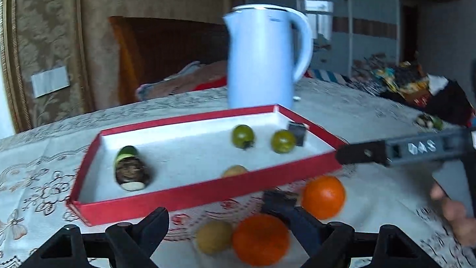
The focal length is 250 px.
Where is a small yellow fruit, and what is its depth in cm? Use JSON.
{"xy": [213, 236], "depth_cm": 18.5}
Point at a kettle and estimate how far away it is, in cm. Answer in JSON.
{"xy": [264, 73], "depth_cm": 47.6}
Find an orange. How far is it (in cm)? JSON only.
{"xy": [261, 239], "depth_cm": 17.0}
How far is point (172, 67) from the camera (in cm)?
147.7
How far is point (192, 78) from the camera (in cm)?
133.5
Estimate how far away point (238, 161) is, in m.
0.324
